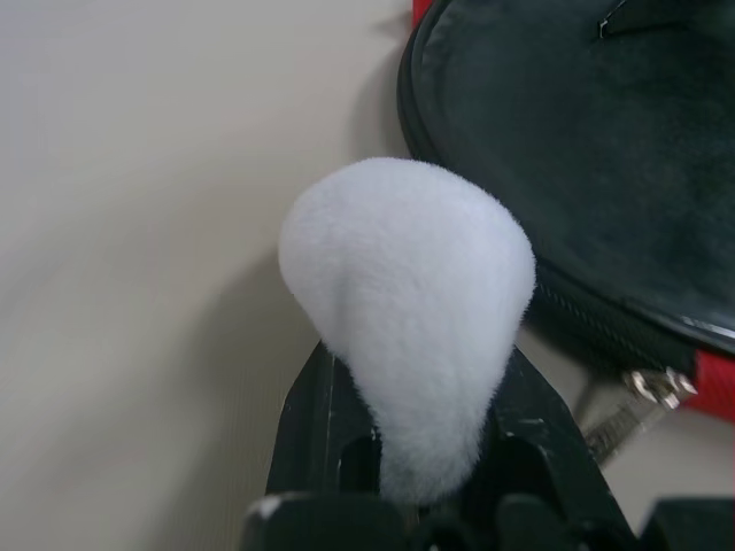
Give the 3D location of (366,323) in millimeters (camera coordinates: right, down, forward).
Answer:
(0, 7, 63)

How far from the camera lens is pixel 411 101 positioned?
13.9 cm

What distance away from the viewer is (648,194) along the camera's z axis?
0.119 meters

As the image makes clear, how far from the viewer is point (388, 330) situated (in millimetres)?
60

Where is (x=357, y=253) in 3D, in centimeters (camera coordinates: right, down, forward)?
(-0.1, -0.3, 6.5)

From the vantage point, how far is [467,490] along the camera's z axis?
6.2 cm

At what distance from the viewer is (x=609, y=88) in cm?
14.5

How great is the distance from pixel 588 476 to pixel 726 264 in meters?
0.082

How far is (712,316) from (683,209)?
0.110 feet

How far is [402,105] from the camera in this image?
14.4 cm

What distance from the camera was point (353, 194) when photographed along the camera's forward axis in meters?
0.071

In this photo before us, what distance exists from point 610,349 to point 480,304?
0.191ft

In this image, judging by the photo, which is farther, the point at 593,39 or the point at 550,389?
the point at 593,39

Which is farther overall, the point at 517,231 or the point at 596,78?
the point at 596,78

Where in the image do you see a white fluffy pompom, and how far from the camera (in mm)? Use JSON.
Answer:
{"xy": [408, 321], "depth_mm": 60}

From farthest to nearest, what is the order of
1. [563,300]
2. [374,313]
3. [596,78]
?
[596,78] > [563,300] > [374,313]

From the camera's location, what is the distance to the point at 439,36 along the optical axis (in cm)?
15.6

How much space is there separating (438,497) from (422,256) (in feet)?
0.108
